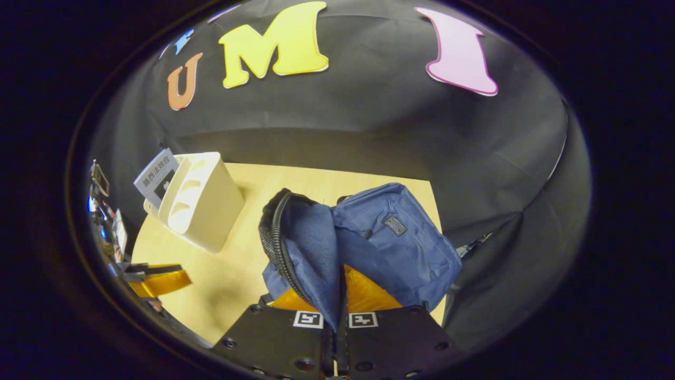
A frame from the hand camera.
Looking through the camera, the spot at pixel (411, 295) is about 244 millimeters away.
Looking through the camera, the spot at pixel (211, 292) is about 310 millimeters away.
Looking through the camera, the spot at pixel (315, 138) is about 439 millimeters away.
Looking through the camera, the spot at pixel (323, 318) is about 71 millimeters away.
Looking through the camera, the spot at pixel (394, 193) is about 353 millimeters away.
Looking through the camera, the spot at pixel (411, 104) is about 287 millimeters away.
